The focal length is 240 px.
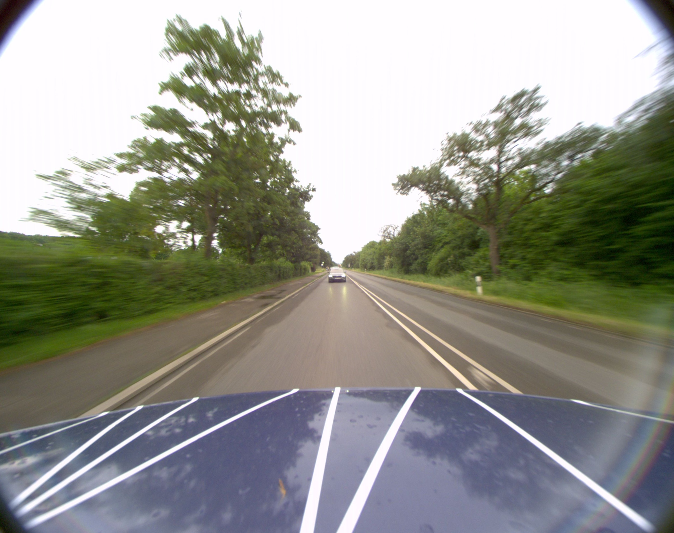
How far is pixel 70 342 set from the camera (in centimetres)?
497

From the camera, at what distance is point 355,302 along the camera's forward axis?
1115cm

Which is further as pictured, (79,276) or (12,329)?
(79,276)

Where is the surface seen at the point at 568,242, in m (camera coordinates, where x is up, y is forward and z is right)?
(1.22, 10.92, 10.61)

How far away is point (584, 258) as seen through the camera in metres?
10.3

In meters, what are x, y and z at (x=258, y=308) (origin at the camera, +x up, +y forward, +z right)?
(-1.63, 9.82, -3.32)

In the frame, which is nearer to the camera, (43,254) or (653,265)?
(43,254)

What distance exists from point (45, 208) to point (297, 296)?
999 centimetres

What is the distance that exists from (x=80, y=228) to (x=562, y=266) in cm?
1869

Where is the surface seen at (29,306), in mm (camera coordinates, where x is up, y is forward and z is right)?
(-762, 4842, -6314)

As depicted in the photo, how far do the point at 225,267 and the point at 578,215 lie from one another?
17.2 m

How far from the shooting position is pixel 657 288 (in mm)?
8494

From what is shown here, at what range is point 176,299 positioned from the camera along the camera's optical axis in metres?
9.38

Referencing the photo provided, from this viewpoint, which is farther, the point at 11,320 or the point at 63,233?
the point at 63,233

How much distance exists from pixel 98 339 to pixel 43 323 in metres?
1.14

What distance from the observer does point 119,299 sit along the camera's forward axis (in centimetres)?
693

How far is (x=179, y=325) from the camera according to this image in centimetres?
692

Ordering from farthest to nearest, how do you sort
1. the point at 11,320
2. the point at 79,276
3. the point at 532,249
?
the point at 532,249, the point at 79,276, the point at 11,320

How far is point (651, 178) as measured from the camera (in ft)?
22.0

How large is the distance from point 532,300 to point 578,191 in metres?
4.55

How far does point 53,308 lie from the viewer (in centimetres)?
524

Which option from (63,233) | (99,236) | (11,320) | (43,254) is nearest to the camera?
(11,320)

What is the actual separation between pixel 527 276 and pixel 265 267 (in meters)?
18.3
